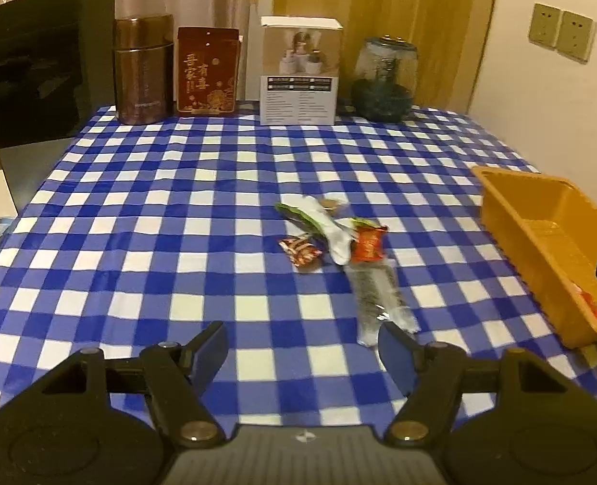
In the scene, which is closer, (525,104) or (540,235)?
(540,235)

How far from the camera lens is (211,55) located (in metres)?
0.533

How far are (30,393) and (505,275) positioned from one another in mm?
409

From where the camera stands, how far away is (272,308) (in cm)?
29.7

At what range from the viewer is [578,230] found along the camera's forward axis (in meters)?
0.403

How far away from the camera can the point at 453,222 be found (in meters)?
0.421

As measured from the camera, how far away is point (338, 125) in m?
0.618

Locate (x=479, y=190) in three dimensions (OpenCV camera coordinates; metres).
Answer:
(0.276, -0.079, 0.494)

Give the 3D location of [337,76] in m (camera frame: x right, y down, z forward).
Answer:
(0.066, -0.282, 0.561)

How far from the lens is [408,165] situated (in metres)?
0.531

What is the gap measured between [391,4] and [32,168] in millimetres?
945

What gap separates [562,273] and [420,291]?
141mm

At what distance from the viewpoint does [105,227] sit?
35.0 centimetres

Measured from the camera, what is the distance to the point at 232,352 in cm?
25.9

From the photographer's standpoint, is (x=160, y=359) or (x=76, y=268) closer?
(x=160, y=359)

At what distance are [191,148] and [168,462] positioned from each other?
50.9cm

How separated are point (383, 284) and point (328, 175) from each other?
0.729 feet

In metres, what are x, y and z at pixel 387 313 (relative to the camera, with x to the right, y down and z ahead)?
(0.071, 0.057, 0.278)

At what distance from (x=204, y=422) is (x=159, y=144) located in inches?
20.49

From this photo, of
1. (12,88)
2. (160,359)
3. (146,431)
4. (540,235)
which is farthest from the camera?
(12,88)

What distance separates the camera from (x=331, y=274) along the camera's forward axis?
13.25 inches

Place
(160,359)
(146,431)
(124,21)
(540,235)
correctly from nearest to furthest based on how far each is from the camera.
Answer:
(146,431) < (160,359) < (540,235) < (124,21)

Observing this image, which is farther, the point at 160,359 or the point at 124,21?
the point at 124,21
